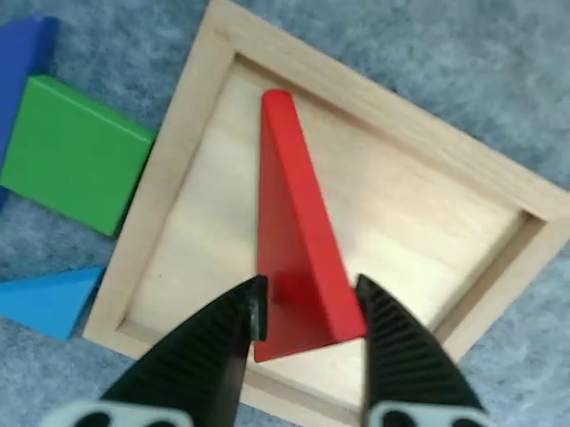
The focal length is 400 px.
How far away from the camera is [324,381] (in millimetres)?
157

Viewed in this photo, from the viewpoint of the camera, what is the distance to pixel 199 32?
0.102 metres

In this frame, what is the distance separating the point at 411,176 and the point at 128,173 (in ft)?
0.277

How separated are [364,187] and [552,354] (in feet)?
0.330

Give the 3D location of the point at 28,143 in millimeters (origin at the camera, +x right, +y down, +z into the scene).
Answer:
(-76, -20, 114)

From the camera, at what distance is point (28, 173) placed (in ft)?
0.385

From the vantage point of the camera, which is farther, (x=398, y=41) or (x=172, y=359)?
(x=398, y=41)

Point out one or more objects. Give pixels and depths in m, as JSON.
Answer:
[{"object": "square wooden tray", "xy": [179, 151], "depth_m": 0.114}, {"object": "green square", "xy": [76, 151], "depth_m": 0.115}, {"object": "red triangle", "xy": [298, 231], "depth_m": 0.094}]

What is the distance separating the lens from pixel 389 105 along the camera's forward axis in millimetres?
108

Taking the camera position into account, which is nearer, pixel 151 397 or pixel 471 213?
pixel 151 397

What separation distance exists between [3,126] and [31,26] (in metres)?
0.029

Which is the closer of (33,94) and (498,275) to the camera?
(33,94)

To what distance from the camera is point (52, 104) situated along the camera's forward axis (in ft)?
0.359

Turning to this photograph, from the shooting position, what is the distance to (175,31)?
0.110 m

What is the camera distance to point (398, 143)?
4.68 inches

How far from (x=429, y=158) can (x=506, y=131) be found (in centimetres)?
2.4

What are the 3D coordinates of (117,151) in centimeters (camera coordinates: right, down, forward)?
(-5.1, -1.8, 11.4)

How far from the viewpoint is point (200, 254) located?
137 mm
